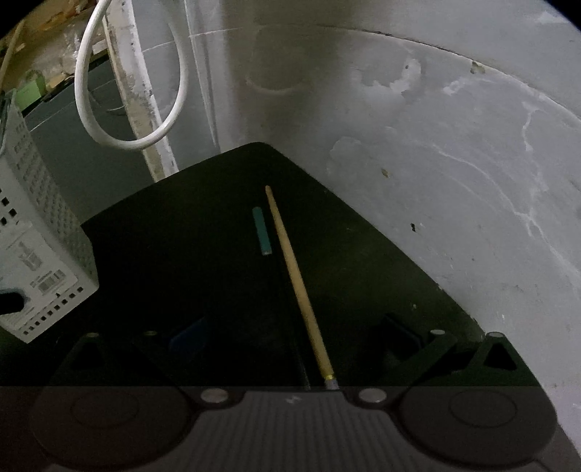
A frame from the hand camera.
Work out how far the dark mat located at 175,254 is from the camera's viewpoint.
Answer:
19.9 centimetres
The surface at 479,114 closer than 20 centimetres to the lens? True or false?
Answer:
true
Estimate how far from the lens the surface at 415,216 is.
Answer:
16.9 centimetres
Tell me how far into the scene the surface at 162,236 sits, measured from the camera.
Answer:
21.3 centimetres
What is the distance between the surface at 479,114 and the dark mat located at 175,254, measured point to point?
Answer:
22.3 centimetres
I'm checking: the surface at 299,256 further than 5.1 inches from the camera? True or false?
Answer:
true
